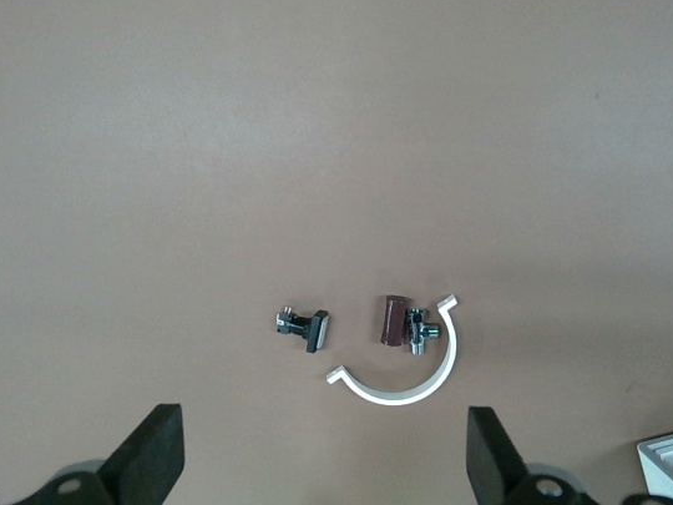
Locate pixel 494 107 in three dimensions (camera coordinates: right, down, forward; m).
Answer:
(0.195, -0.179, 0.589)

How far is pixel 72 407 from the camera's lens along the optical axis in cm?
68.7

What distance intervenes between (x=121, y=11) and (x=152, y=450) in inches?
24.74

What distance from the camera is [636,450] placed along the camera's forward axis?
0.637 m

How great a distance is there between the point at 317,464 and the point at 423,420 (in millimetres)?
160

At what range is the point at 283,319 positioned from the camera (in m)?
0.631

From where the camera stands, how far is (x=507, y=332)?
62.7cm

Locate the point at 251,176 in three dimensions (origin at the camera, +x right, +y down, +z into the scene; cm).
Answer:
(-10.9, -9.7, 62.3)

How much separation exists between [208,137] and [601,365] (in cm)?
59.3

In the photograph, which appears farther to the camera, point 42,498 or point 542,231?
point 542,231

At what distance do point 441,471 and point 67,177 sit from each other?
0.639m

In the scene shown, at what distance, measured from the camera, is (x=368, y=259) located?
2.059ft

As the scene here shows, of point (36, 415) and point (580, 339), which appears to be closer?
point (580, 339)

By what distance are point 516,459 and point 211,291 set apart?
0.570m

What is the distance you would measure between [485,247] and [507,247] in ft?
0.094

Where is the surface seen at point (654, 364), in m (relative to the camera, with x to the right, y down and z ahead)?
(0.422, 0.149, 0.619)

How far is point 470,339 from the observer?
63.2cm

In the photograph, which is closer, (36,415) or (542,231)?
(542,231)

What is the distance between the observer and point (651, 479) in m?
0.602

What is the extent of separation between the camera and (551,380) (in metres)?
0.632

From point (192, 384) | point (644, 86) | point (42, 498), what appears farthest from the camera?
point (192, 384)

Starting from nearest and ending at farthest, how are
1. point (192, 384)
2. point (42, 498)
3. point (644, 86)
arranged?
point (42, 498) → point (644, 86) → point (192, 384)

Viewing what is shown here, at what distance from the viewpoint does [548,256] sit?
61.0 centimetres
